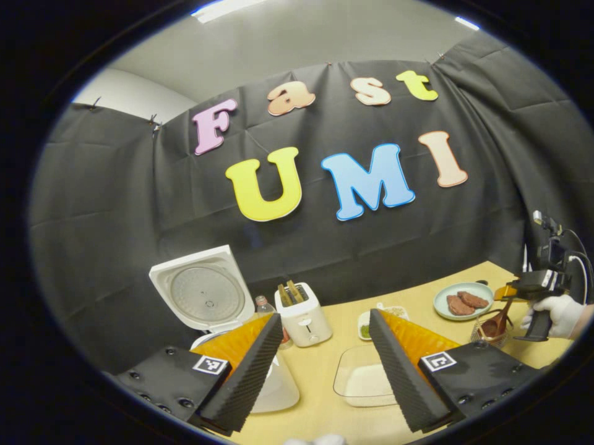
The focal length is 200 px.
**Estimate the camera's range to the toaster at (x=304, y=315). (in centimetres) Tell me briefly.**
Somewhere near 53.7cm.

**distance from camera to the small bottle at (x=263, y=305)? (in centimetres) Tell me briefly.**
57.4cm or so.

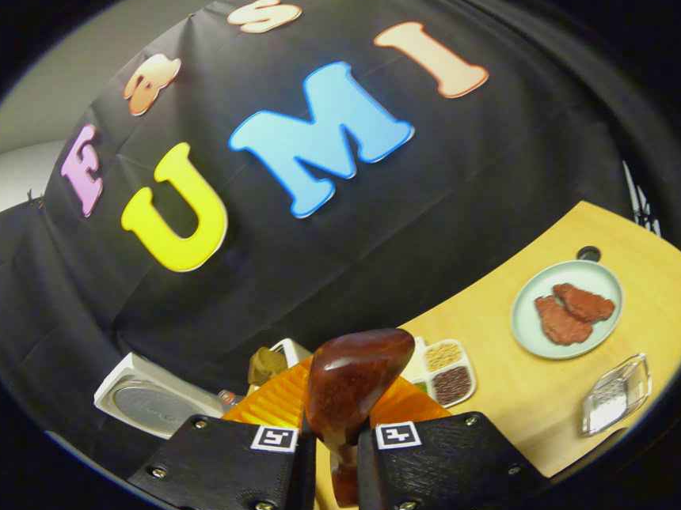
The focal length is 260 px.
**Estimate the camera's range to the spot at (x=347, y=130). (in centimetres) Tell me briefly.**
Somewhere near 50.4cm.

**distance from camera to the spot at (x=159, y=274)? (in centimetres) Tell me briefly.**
62.5cm or so.

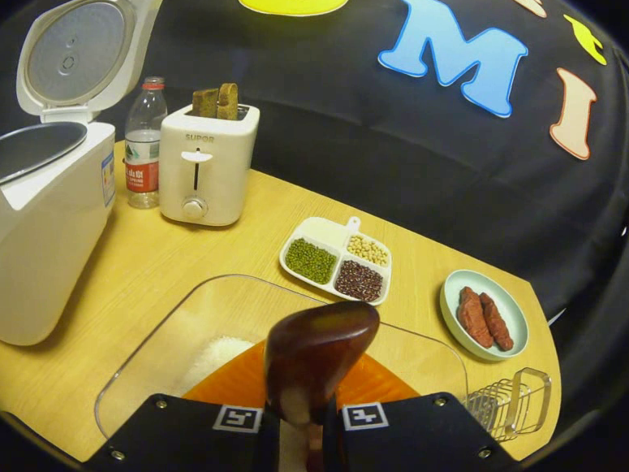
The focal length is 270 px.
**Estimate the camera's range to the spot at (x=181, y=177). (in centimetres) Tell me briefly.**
Somewhere near 28.7cm.

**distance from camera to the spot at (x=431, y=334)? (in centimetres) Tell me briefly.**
30.9cm or so.

